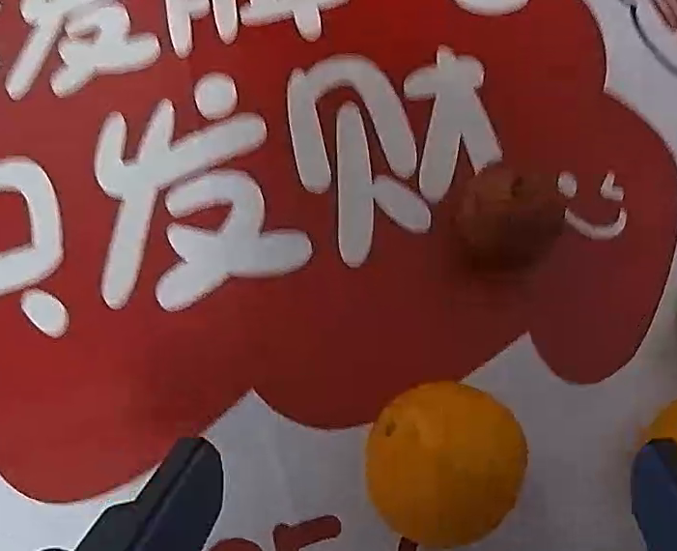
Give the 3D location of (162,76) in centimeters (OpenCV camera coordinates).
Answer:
(-6.5, -7.1, 20.1)

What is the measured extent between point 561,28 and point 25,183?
210 mm

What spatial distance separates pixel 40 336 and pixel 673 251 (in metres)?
0.211

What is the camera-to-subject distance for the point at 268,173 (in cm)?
18.8

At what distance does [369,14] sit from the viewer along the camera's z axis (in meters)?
0.210

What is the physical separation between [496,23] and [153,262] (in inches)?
6.02

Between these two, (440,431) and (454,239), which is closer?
(440,431)

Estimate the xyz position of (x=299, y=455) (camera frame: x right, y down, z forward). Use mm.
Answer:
(-12, 50, 160)

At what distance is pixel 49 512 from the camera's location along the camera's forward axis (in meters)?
0.154

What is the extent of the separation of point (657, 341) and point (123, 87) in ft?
0.670

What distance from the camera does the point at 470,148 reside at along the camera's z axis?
0.626 ft

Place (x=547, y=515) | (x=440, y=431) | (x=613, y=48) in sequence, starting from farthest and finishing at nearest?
(x=613, y=48) → (x=547, y=515) → (x=440, y=431)

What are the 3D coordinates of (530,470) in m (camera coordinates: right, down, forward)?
(0.054, 0.056, 0.158)

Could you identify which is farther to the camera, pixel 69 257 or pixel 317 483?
pixel 69 257

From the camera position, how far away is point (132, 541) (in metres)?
0.085

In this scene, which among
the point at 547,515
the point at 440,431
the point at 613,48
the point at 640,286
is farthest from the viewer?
the point at 613,48

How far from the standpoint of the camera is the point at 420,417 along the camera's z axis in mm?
130

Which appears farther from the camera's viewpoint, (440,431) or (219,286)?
(219,286)

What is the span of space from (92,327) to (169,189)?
0.164 feet

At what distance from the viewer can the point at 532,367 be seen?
0.550 ft

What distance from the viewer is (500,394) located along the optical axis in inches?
6.50

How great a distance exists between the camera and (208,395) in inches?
6.53

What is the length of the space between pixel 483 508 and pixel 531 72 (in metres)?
0.154
